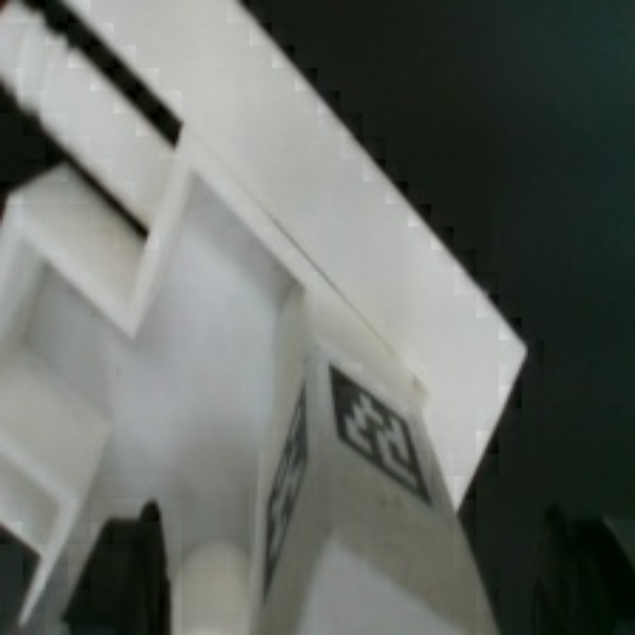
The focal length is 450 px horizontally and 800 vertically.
The surface at column 131, row 256 lies at roughly 14 cm from the camera.
A string stretched from the surface at column 344, row 66 to the surface at column 131, row 256 would measure 7 cm.
The estimated depth of the surface at column 344, row 66 from the camera is 14 cm.
Ranking the surface at column 559, row 344 and the surface at column 126, row 86 by depth, the farther comes out as the surface at column 559, row 344.
